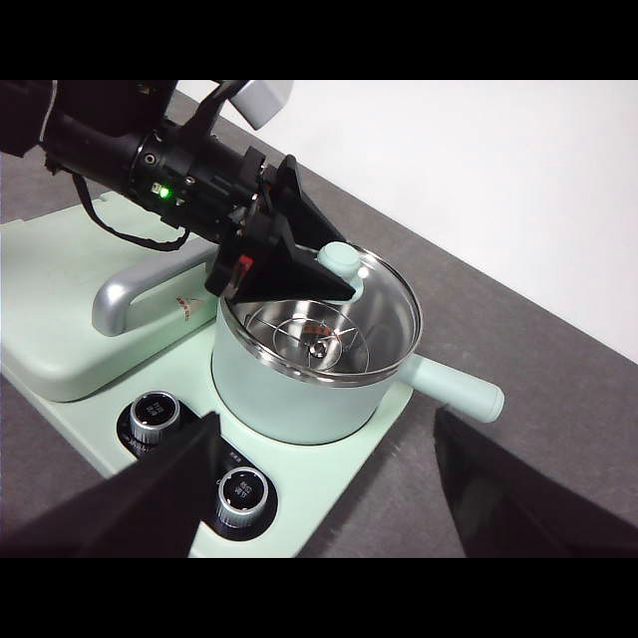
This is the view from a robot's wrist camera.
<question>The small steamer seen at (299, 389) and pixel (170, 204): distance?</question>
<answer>It comes to 14.1 cm.</answer>
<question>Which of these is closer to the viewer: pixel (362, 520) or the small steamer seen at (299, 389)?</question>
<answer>It looks like the small steamer seen at (299, 389) is nearer.</answer>
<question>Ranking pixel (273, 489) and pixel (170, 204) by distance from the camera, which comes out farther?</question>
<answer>The more distant is pixel (273, 489).</answer>
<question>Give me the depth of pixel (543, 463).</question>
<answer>Somewhere near 46.9 cm.</answer>
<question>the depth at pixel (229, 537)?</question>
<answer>Depth: 28.8 cm.</answer>
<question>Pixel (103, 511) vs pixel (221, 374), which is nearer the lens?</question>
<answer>Pixel (103, 511).</answer>
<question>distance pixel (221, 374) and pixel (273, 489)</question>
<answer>Straight line: 9.5 cm.</answer>
